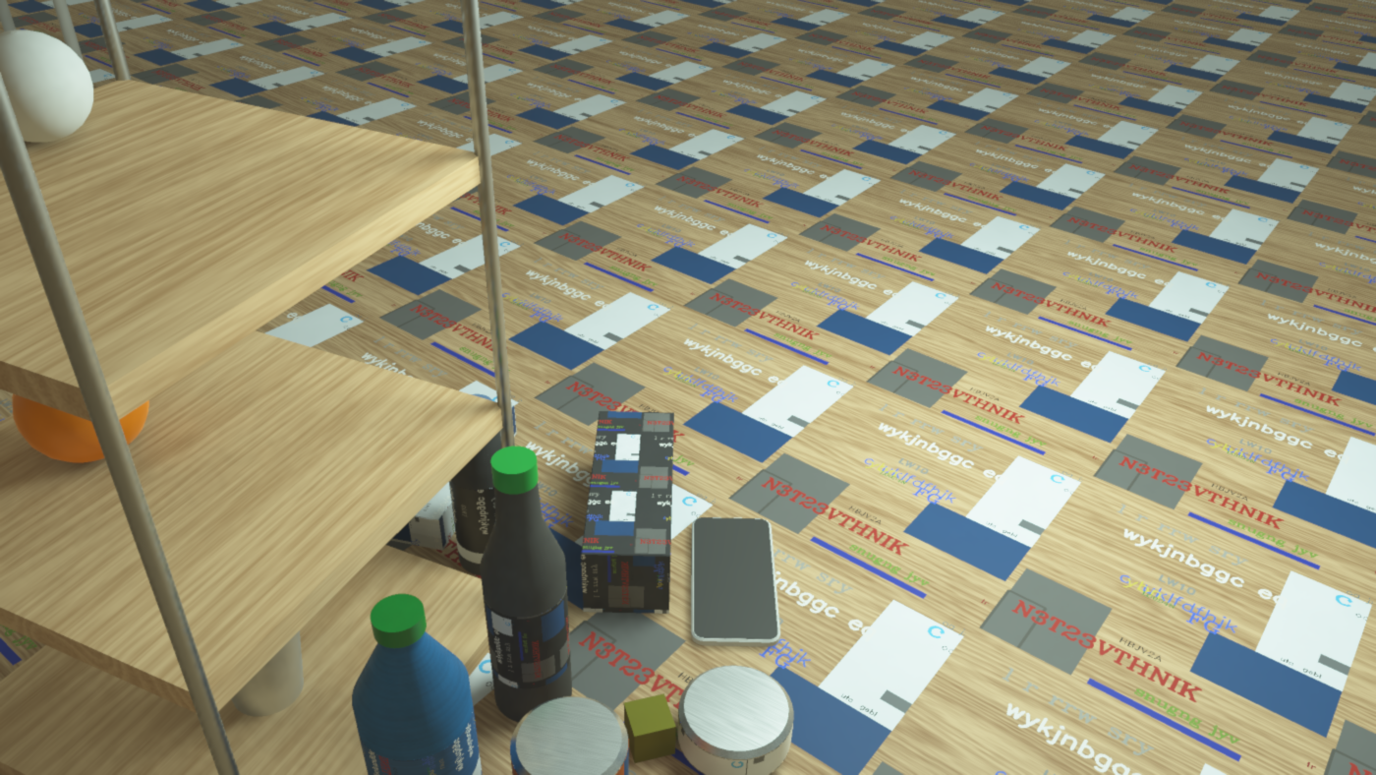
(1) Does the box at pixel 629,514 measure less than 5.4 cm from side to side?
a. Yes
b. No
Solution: b. No
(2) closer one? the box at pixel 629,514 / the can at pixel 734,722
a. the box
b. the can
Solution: b. the can
